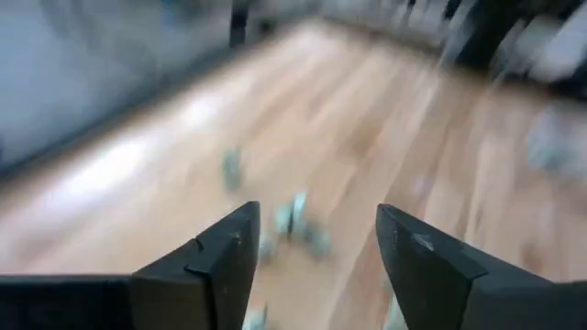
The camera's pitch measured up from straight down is 44 deg.
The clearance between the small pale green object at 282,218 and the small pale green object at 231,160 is 1.9 in.
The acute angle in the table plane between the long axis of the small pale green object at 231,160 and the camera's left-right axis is 83 deg.
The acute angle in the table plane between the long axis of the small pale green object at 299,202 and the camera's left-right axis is 80 deg.
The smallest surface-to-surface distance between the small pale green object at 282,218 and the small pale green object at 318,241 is 0.6 in.
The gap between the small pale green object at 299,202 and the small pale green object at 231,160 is 2.3 in.
